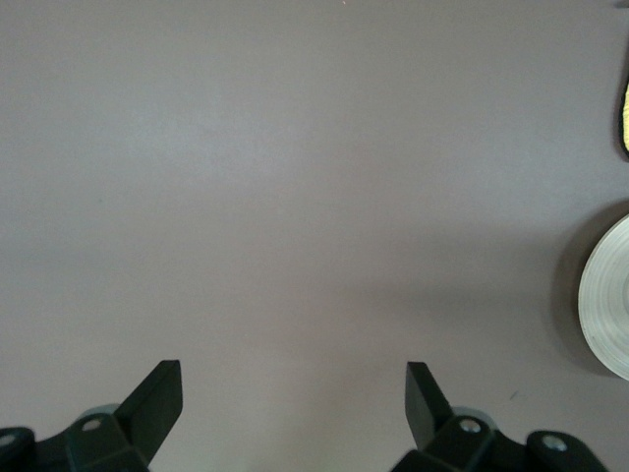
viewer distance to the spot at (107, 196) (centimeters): 60.9
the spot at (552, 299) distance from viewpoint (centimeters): 61.4
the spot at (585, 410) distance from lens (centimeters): 63.9
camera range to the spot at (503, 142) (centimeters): 58.1
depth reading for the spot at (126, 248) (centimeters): 62.1
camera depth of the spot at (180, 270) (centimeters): 62.3
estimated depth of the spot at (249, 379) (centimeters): 64.7
